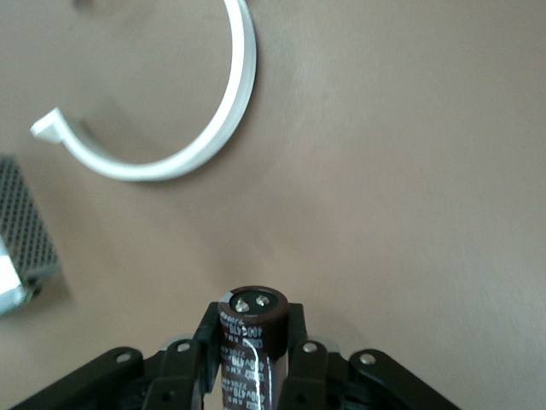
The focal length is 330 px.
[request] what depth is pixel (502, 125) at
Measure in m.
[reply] 0.191 m
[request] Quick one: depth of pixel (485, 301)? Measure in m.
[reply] 0.201 m
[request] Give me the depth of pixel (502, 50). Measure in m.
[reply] 0.188 m
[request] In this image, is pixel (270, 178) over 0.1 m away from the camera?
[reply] yes
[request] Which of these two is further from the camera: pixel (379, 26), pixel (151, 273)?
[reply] pixel (151, 273)
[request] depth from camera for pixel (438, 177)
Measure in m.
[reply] 0.201 m
